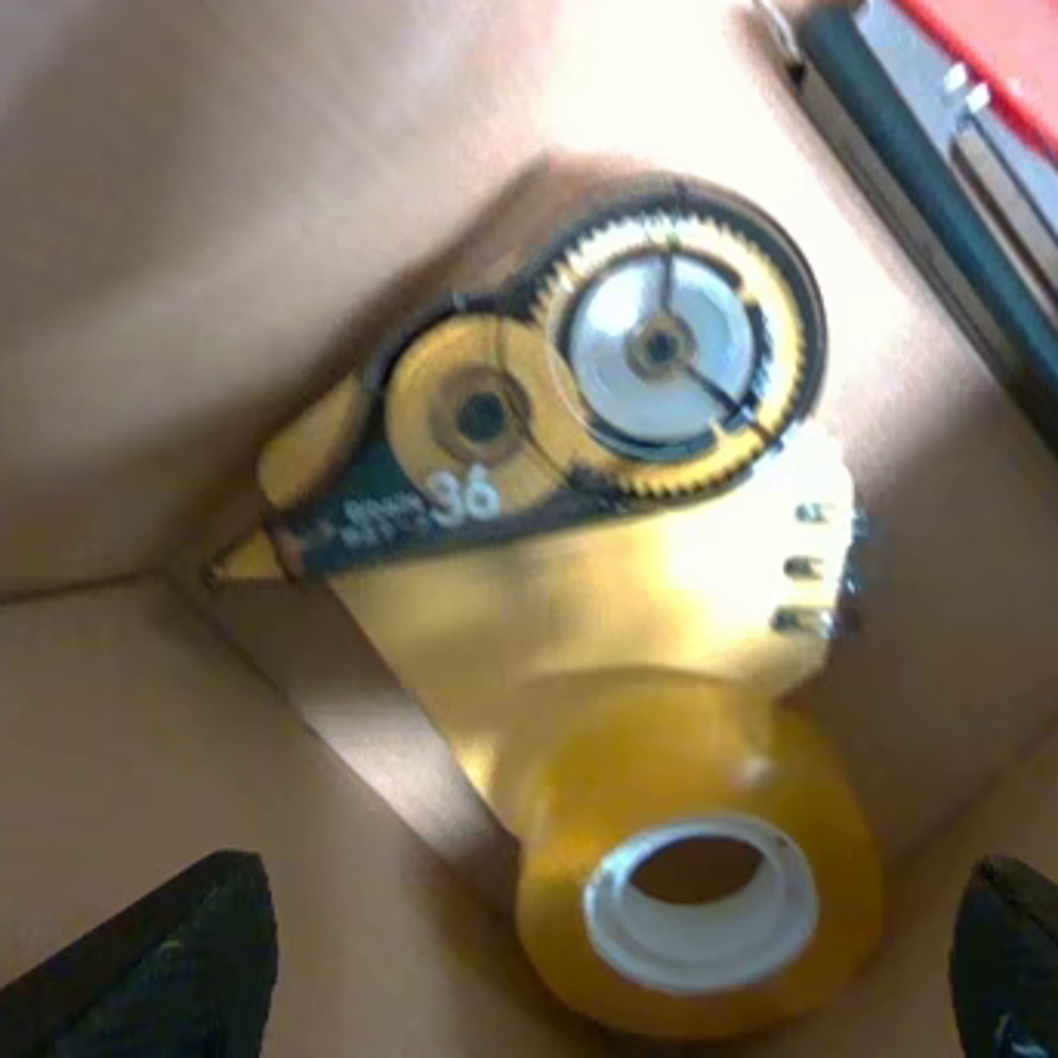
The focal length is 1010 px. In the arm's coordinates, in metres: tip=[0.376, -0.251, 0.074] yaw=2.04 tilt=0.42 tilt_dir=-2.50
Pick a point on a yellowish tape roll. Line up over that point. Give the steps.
Yellowish tape roll: pixel (698, 892)
Spot straight below the gripper: (624, 775)
Offset right in the image ≈ 0.011 m
Offset up in the image ≈ -0.021 m
Image right, in the arm's axes = (cos(yaw), sin(yaw)) = (cos(2.04), sin(2.04)) = (-0.452, 0.892)
Image up, in the arm's axes = (-sin(yaw), cos(yaw)) = (-0.892, -0.452)
Move = offset right × image right + offset up × image up = 0.011 × (-0.452, 0.892) + (-0.021) × (-0.892, -0.452) = (0.014, 0.019) m
Goal = tip + move = (0.376, -0.251) + (0.014, 0.019) = (0.390, -0.232) m
Distance to move = √(0.014² + 0.019²) = 0.024 m
Lined up before the move (within 0.02 m)? 0.024 ≥ 0.02, so no
